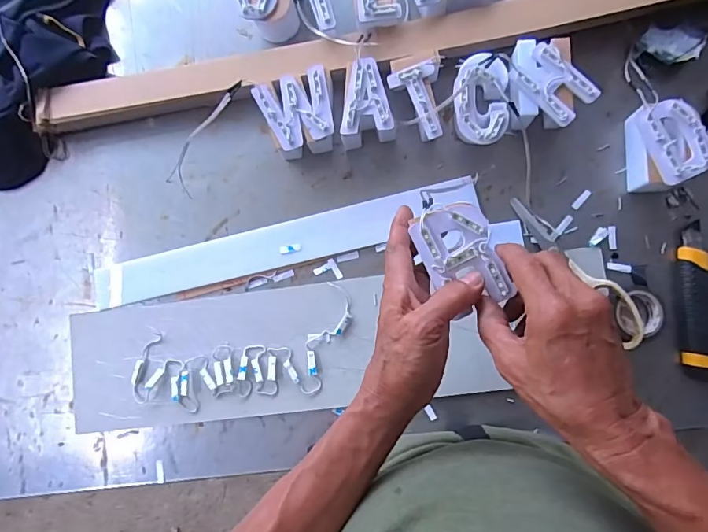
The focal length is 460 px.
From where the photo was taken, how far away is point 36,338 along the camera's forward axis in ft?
1.798

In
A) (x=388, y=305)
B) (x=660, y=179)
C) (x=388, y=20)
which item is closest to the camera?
(x=388, y=305)

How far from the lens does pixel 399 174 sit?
530mm

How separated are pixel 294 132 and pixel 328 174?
0.064 meters

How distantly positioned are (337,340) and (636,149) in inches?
14.82

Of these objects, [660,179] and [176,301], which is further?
[176,301]

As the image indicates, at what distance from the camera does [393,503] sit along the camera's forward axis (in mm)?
315

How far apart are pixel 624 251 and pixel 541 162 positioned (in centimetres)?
13.1

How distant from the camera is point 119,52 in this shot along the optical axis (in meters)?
0.586

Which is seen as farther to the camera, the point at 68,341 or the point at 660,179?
the point at 68,341

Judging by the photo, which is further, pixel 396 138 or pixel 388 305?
pixel 396 138

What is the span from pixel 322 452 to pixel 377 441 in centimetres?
4.2

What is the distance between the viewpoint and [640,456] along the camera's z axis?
270mm

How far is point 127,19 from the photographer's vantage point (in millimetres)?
588

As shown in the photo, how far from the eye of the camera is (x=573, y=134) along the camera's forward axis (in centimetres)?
51.3

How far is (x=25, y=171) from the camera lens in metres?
0.564

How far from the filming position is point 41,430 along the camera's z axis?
53.7cm

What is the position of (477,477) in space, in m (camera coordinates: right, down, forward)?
(0.087, 0.148, 0.320)

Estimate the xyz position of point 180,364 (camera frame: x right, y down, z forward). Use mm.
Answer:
(-197, 112, 521)

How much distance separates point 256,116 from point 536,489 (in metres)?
0.469

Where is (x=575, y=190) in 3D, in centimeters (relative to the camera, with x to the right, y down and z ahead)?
(24.6, -8.4, 50.9)

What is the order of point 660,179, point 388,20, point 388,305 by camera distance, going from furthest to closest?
point 388,20, point 660,179, point 388,305

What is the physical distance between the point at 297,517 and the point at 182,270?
32.2cm
